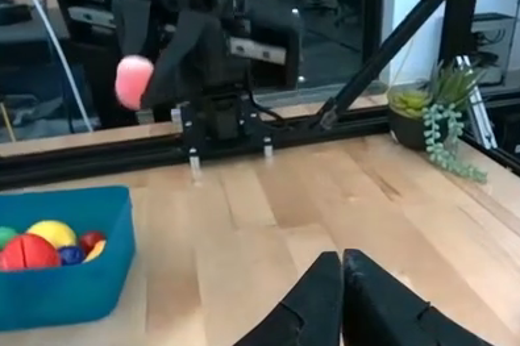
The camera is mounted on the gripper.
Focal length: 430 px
- lateral and vertical fingertip move to the tupperware seen at (9,276): left 230 millimetres, then down 111 millimetres
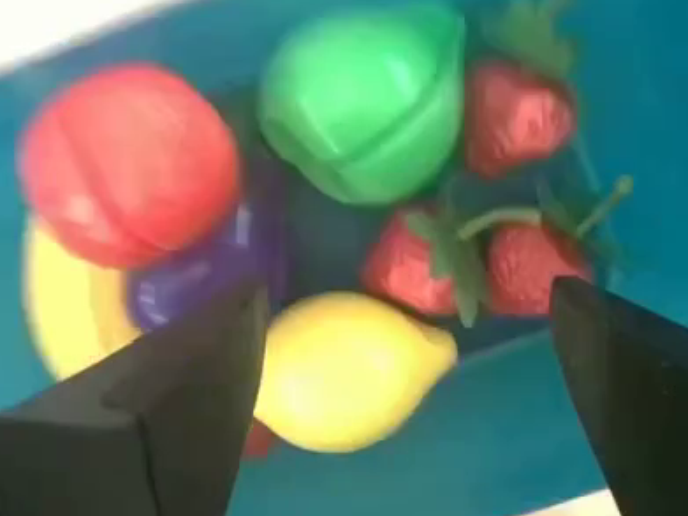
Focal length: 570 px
- lateral and vertical fingertip move to the yellow lemon seen at (344,367): left 12 millimetres, then down 28 millimetres
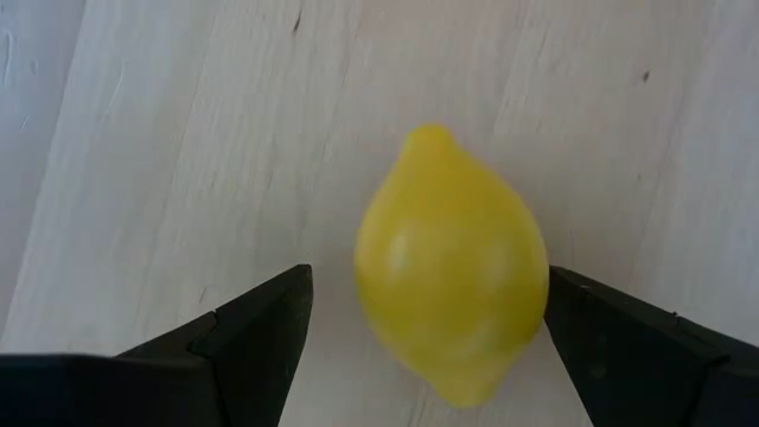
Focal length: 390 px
- lateral and vertical fingertip move to the yellow lemon seen at (451,267): right 4 millimetres, then up 19 millimetres
